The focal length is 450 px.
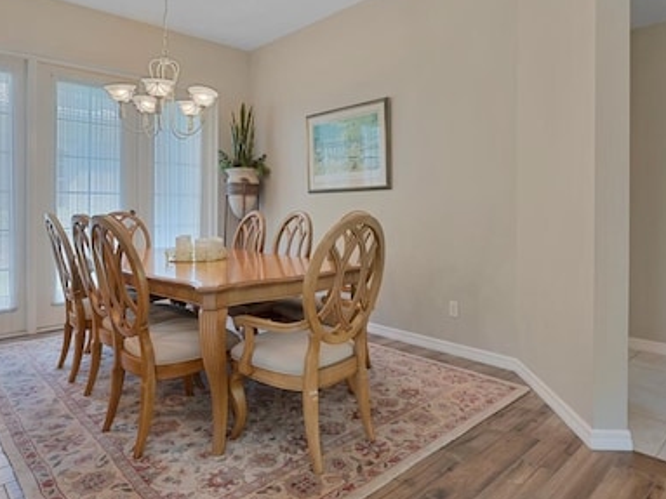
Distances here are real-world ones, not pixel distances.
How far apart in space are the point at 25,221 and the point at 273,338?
2.96m

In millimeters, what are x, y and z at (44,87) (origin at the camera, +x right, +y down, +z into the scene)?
(-2453, -1389, 3819)

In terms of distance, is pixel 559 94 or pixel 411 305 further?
pixel 411 305

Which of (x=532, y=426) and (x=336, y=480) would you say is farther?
(x=532, y=426)

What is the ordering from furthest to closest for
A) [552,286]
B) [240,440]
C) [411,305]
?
[411,305]
[552,286]
[240,440]

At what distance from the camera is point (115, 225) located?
75.8 inches

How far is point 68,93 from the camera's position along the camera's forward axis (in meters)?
3.96

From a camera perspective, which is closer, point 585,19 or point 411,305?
point 585,19

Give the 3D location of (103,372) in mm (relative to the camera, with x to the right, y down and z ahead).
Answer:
(-1471, 777, 3037)

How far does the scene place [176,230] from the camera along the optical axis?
15.6ft

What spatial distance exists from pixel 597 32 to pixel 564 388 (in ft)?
5.76

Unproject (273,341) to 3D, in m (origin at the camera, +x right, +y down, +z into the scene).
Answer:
(-0.26, 0.40, 2.06)

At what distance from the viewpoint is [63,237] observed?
8.56ft

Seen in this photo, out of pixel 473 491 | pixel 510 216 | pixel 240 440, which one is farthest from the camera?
pixel 510 216

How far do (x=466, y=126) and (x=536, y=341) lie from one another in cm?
152

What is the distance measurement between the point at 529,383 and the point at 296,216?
190 centimetres

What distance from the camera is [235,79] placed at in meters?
4.97

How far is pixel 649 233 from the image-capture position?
10.9 ft

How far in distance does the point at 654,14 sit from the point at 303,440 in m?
3.53

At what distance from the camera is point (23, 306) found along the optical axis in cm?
391

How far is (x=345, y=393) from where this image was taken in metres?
2.67

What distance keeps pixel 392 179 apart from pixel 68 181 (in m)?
2.83

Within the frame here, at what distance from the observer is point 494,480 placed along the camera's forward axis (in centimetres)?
185
